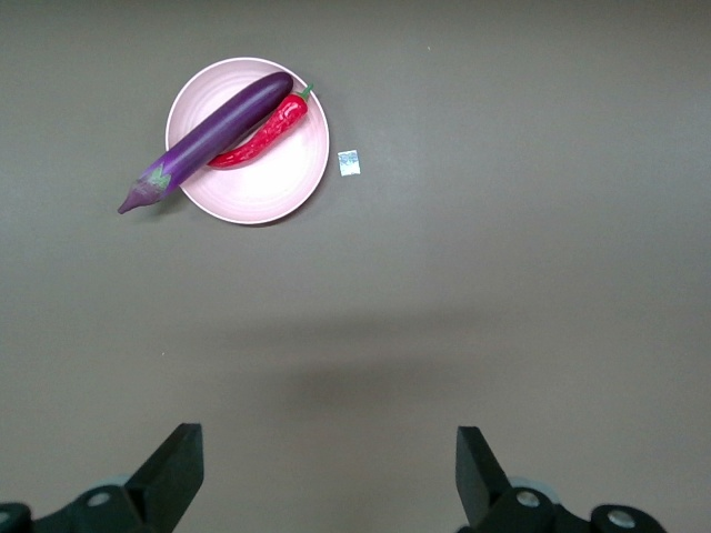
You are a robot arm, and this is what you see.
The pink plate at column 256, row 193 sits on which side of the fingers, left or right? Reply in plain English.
The pink plate? left.
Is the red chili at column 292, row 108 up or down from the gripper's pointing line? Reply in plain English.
It's up.
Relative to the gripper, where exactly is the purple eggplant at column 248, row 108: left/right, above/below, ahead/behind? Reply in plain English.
Travel 12.0cm left, 22.3cm up and 35.9cm forward.
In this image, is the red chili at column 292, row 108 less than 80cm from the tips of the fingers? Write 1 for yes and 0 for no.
1
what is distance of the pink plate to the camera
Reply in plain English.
Estimated at 54.7cm.
